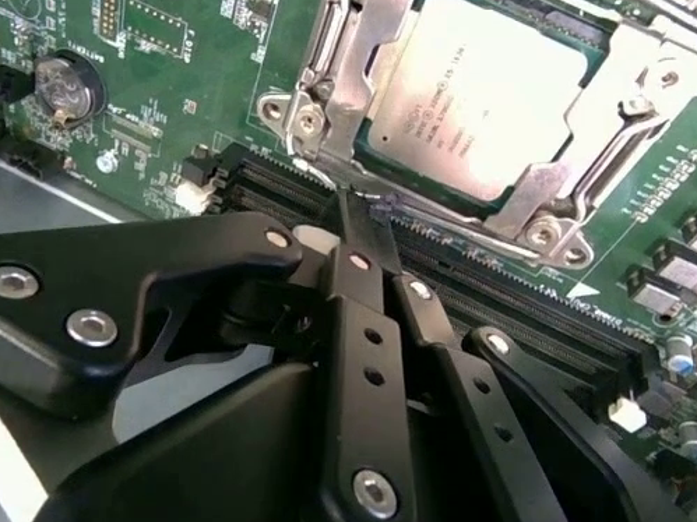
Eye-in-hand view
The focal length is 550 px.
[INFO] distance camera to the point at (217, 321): 0.108 m
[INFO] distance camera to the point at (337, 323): 0.092 m
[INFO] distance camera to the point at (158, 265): 0.087 m
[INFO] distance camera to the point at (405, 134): 0.142 m
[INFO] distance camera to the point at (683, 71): 0.120 m
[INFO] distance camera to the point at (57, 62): 0.162 m
